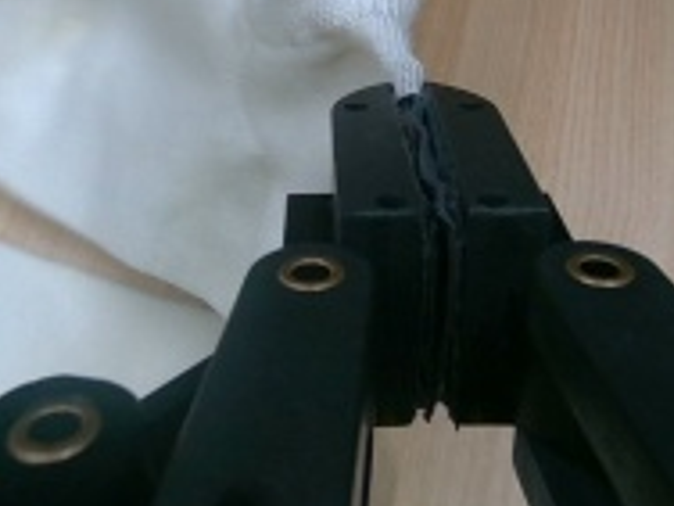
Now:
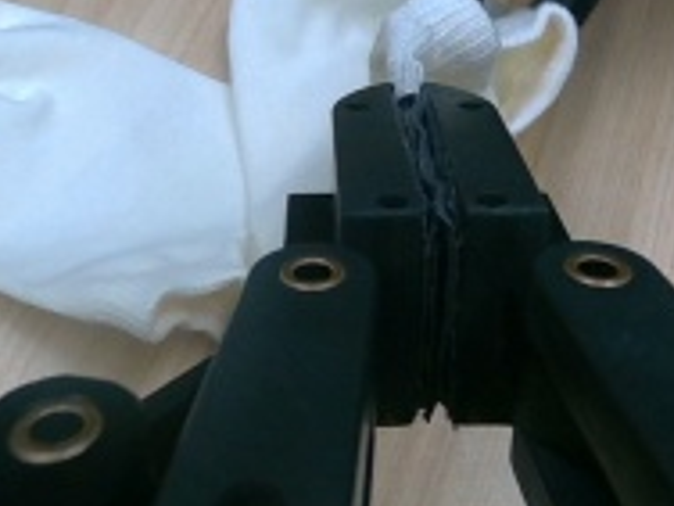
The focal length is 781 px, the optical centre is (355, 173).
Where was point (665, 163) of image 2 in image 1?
hidden
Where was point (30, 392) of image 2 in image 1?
on the gripper
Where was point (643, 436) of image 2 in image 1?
on the gripper
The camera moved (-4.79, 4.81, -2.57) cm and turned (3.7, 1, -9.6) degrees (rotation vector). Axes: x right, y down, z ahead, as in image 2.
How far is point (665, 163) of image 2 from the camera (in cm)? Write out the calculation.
In image 1: hidden, so can't triangulate
Depth by eye ≈ 21.4 cm
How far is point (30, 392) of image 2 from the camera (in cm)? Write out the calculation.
In image 1: it moves with the camera, so can't triangulate
Depth by eye ≈ 6.5 cm
